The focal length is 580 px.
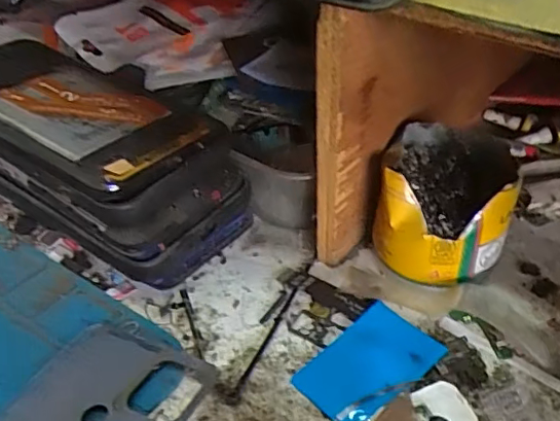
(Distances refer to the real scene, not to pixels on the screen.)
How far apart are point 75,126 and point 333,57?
0.137 metres

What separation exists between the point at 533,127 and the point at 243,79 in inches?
7.84

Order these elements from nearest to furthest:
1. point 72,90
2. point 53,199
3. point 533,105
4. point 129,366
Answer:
point 129,366 < point 53,199 < point 72,90 < point 533,105

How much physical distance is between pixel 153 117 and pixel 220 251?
7.7 cm

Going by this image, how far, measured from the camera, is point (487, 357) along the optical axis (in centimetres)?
24.9

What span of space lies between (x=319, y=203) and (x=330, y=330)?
6.1 centimetres

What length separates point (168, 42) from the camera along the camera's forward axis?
364 millimetres

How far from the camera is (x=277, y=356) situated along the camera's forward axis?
0.842 feet

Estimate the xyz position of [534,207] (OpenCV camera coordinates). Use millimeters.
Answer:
(146, -2, 326)

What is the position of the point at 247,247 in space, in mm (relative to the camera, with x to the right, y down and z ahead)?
(-18, 20, 316)

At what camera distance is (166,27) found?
14.88 inches

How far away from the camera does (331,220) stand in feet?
0.926

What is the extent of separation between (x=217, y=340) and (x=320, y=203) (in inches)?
3.15

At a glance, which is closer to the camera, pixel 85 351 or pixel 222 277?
pixel 85 351

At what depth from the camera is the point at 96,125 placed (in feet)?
0.953

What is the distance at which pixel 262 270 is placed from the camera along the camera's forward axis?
30.2 centimetres

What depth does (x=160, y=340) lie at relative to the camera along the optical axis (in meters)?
0.261

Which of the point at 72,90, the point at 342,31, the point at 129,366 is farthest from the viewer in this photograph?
the point at 72,90

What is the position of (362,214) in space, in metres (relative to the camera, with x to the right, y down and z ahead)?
(0.043, 0.002, 0.300)

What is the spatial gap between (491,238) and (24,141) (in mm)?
224

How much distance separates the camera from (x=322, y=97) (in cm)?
24.6

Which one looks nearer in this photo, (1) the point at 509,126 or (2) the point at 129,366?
(2) the point at 129,366

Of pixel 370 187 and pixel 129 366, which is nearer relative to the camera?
pixel 129 366
